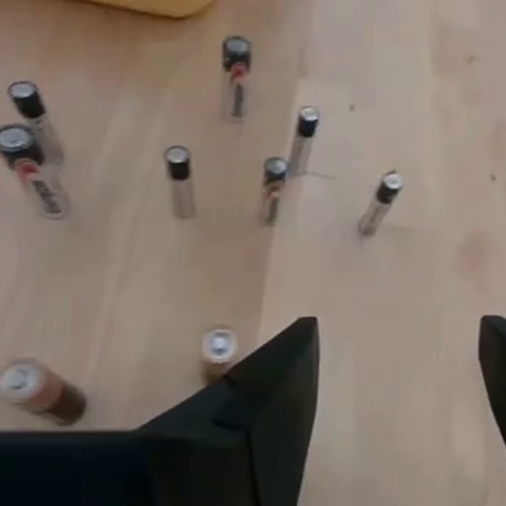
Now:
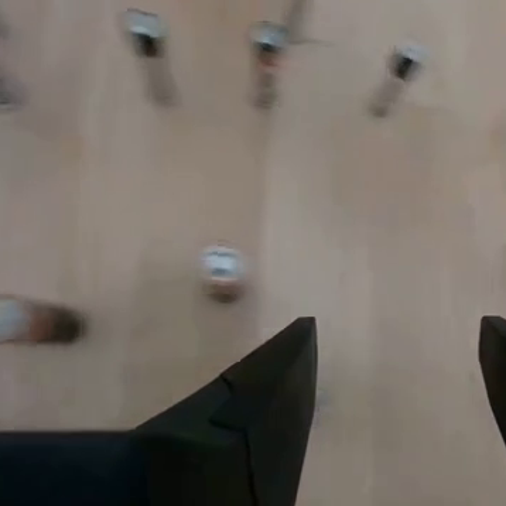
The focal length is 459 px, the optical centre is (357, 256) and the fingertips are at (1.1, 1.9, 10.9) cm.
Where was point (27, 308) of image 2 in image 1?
[47, 375]
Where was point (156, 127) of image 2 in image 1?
[176, 238]
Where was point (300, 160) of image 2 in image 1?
[296, 268]
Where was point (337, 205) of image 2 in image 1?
[326, 307]
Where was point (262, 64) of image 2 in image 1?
[269, 189]
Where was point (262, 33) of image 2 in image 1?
[272, 164]
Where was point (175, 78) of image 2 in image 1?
[195, 198]
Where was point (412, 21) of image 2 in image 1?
[394, 160]
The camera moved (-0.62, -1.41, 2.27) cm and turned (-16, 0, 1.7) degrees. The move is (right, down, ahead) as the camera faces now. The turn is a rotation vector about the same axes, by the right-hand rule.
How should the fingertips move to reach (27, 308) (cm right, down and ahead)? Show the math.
In image 1: (47, 375)
Lens distortion: small
Corrected for the turn = (47, 375) rotated by (16, 0, -1.7) degrees = (59, 253)
Parallax in y = 253 - 308 = -55 px
Pixels from centre = 253 - 256 = -3 px
Depth = (focal length * move down - pixels from centre * move ahead) / parallax = (459 * (-1.41) - (-3) * 2.27) / (-55) = (-647.19 - (-6.81)) / (-55) = -640.38 / (-55) = 11.6 cm
Right of the camera: about -8.5 cm
Down from the camera: about 1.3 cm
Offset = (right, down, depth) - fingertips = (-8.5, 1.3, 11.6) - (1.1, 1.9, 10.9) = (-9.6, -0.6, 0.7) cm
Would closing now pinch that exact spot? no
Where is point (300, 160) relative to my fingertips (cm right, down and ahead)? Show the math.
In image 1: (296, 268)
Lens distortion: small
Corrected for the turn = (296, 268) rotated by (16, 0, -1.7) degrees = (292, 139)
Parallax in y = 139 - 160 = -21 px
Pixels from centre = 139 - 256 = -117 px
Depth = (focal length * move down - pixels from centre * move ahead) / parallax = (459 * (-1.41) - (-117) * 2.27) / (-21) = (-647.19 - (-265.59)) / (-21) = -381.6 / (-21) = 18.2 cm
Right of the camera = (x - centre x) * depth / focal length = (300 - 357) * 18.2 / 459 = -2.3 cm
Down from the camera = (y - centre y) * depth / focal length = (160 - 256) * 18.2 / 459 = -3.8 cm
Offset = (right, down, depth) - fingertips = (-2.3, -3.8, 18.2) - (1.1, 1.9, 10.9) = (-3.4, -5.7, 7.3) cm
Would closing now pinch that exact spot? no
